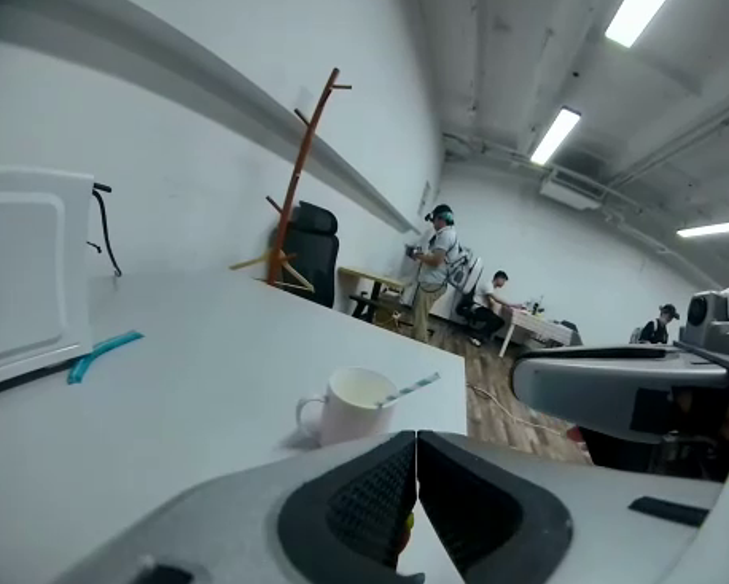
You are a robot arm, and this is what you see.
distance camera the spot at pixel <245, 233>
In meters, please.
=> The depth is 1.165 m.
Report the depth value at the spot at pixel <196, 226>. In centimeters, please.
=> About 91.4 cm from the camera.
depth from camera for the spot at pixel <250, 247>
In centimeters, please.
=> That's 122.2 cm.
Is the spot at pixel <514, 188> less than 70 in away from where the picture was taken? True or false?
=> False.
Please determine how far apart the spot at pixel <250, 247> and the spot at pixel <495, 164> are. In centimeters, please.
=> Close to 442.9 cm.
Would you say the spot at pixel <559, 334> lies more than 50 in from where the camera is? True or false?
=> True.
